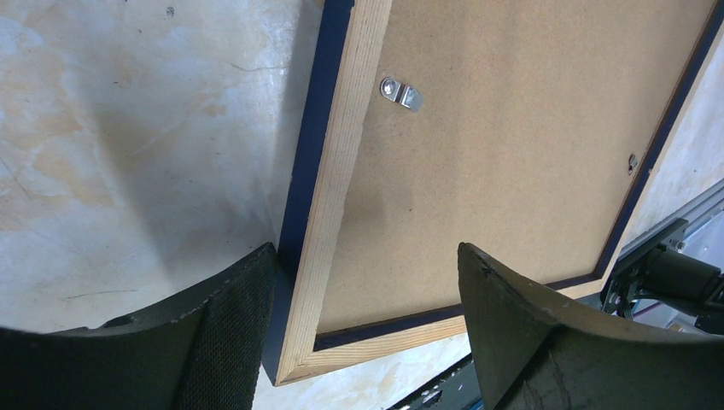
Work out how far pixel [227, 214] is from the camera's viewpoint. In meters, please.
0.136 m.
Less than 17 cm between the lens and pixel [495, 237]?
No.
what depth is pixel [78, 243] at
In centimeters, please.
11.2 cm.
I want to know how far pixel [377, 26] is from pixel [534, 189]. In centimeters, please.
16.4 cm.
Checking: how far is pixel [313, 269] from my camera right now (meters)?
0.147 m.
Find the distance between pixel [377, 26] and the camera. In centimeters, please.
12.3 cm.
